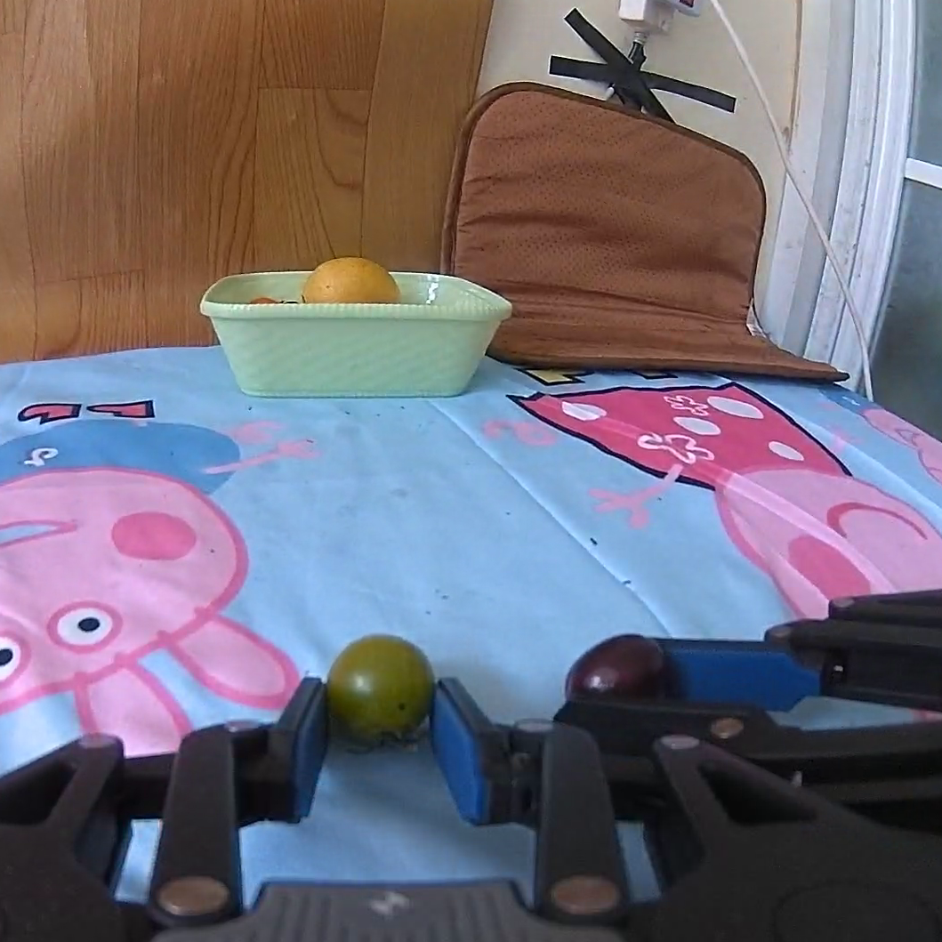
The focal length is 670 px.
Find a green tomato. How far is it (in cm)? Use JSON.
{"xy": [379, 680], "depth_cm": 14.5}
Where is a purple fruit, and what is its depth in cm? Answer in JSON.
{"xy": [626, 664], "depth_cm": 15.3}
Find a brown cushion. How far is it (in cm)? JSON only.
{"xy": [616, 223], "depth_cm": 52.2}
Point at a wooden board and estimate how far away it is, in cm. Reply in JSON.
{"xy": [28, 139], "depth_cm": 35.6}
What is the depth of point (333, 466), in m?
0.276
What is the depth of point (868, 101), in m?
0.439
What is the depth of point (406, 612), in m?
0.198
